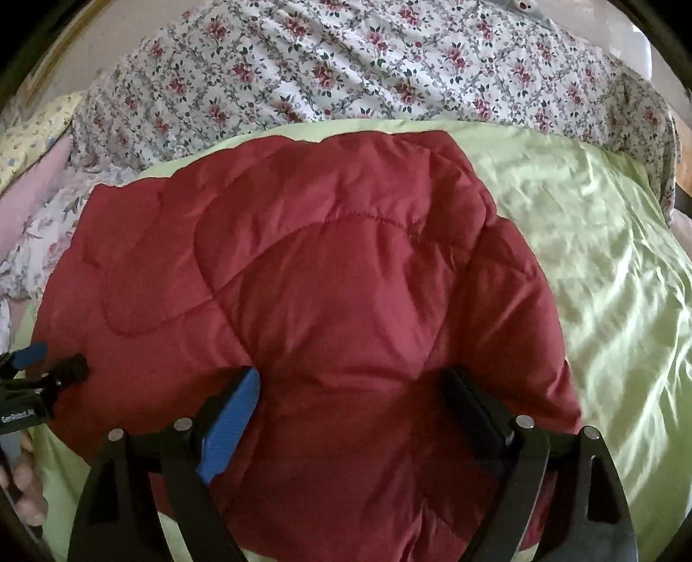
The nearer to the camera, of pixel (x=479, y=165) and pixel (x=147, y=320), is pixel (x=147, y=320).
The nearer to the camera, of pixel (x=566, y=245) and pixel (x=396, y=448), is pixel (x=396, y=448).
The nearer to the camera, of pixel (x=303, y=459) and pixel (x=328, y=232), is pixel (x=303, y=459).
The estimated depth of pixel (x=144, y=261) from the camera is 5.1 in.
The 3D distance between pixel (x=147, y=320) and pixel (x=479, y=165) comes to 15.2 in.
